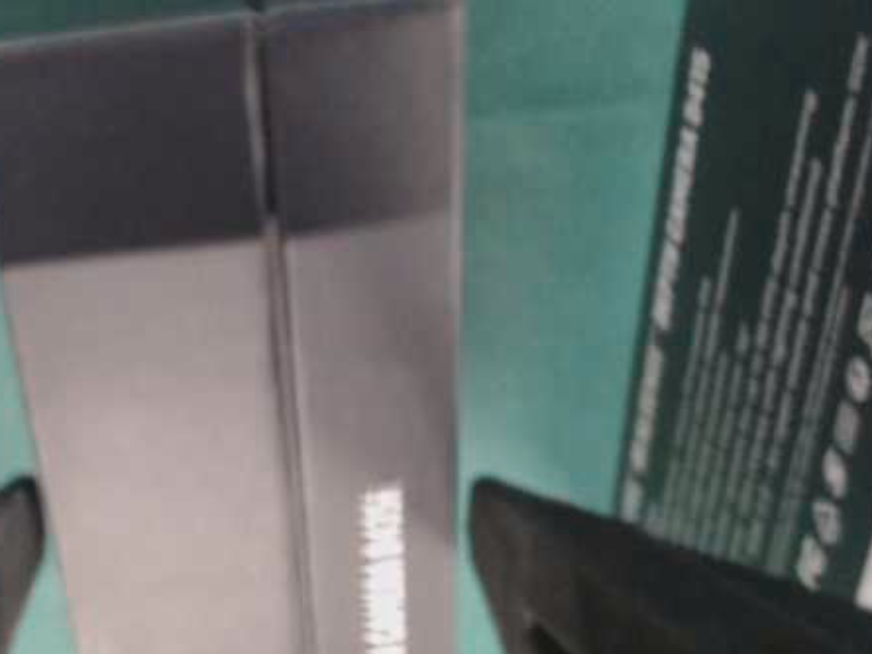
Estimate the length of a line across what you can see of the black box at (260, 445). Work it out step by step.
Real size ≈ 5.2 cm
Opposite edges: (36, 445), (456, 445)
Size in the image = 456 - 36 = 420 px
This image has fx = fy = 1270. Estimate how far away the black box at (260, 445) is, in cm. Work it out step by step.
Depth = focal length × real size / size in the image = 1270 × 5.2 / 420 = 15.7 cm
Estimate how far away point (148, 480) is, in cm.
15.7
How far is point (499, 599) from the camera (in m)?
0.155
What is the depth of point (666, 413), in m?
0.249
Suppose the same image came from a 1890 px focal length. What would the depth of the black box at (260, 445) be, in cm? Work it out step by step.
Depth = focal length × real size / size in the image = 1890 × 5.2 / 420 = 23.4 cm
